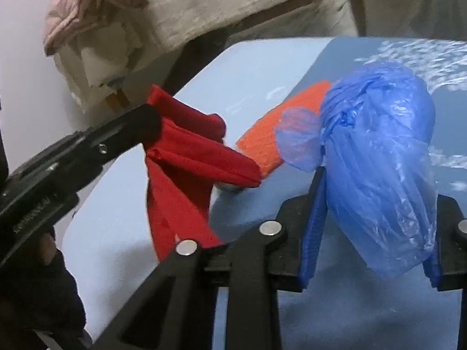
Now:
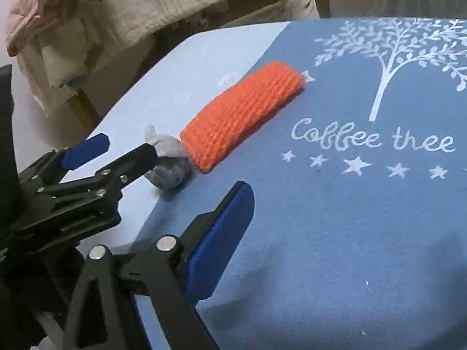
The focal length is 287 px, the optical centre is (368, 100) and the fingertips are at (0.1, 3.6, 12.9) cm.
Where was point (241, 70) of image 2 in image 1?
[288, 85]
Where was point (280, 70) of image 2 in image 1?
[326, 88]
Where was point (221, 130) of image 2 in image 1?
[276, 141]
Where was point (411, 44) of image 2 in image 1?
[443, 68]
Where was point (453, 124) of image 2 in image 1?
out of view
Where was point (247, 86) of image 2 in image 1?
[297, 102]
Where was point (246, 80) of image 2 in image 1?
[296, 96]
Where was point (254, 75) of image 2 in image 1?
[302, 91]
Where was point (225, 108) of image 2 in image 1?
[278, 122]
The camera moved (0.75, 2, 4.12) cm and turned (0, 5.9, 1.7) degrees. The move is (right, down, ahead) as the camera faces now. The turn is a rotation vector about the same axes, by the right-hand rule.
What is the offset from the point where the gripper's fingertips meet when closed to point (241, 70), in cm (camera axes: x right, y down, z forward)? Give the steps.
In image 1: (288, 85)
Lens distortion: too large to triangulate
Depth by eye ≈ 33.1 cm
Right of the camera ≈ -15.9 cm
Down from the camera ≈ -3.7 cm
Offset = (right, down, depth) - fingertips = (-15.9, -3.7, 33.1) - (0.1, 3.6, 12.9) = (-16.0, -7.3, 20.2) cm
Between the fingers? no
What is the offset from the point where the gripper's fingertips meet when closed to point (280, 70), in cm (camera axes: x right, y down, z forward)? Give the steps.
In image 1: (326, 88)
Lens distortion: too large to triangulate
Depth by eye ≈ 27.7 cm
Right of the camera ≈ -8.8 cm
Down from the camera ≈ -3.0 cm
Offset = (right, down, depth) - fingertips = (-8.8, -3.0, 27.7) - (0.1, 3.6, 12.9) = (-8.9, -6.6, 14.8) cm
Between the fingers? no
